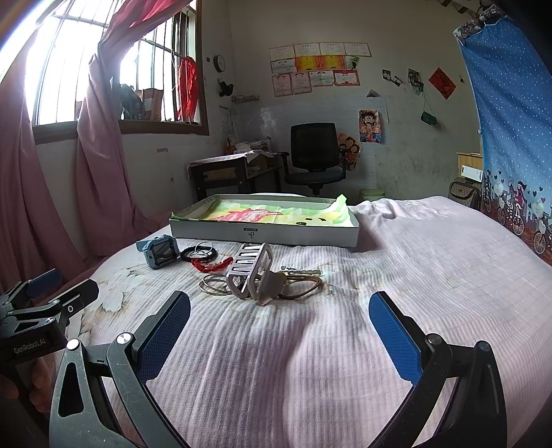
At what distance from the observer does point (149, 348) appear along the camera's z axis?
0.203 feet

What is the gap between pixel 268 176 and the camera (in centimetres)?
226.9

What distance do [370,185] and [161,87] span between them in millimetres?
2168

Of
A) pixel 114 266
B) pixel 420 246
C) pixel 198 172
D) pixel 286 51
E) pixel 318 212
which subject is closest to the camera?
pixel 114 266

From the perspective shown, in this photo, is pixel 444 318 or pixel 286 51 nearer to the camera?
pixel 444 318

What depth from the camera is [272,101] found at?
2019 mm

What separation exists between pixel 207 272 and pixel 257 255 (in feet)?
0.306

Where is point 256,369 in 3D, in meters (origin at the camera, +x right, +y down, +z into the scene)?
(-0.015, 0.098, 0.129)

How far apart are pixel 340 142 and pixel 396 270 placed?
213.0cm

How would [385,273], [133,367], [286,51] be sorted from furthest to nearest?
[286,51] → [385,273] → [133,367]

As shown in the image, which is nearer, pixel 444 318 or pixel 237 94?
pixel 444 318

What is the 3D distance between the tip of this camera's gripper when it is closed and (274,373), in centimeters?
6.7

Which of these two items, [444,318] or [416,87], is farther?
[416,87]

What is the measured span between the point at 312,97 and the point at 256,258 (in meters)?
2.310

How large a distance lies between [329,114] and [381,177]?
35.16 inches

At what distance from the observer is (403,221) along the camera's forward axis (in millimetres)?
453

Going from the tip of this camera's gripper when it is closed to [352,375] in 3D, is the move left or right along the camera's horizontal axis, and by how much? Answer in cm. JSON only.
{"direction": "right", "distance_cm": 5.4}

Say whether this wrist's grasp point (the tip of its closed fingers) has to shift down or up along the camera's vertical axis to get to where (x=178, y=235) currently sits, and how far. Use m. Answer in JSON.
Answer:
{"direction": "up", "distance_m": 0.030}

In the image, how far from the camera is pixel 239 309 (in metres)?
0.182

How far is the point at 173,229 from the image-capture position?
0.370 m

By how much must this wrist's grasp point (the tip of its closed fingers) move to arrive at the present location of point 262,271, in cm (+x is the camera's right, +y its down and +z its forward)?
(-1.7, 0.6, 9.7)

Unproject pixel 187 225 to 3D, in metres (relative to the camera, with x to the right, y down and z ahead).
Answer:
(-0.163, -0.014, 0.361)

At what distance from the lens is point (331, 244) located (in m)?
0.342

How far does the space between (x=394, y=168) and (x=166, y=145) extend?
2.194 meters

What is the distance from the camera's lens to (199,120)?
136.6cm

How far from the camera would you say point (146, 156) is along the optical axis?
0.882 m

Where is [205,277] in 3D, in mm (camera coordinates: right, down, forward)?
(-91, 56, 252)
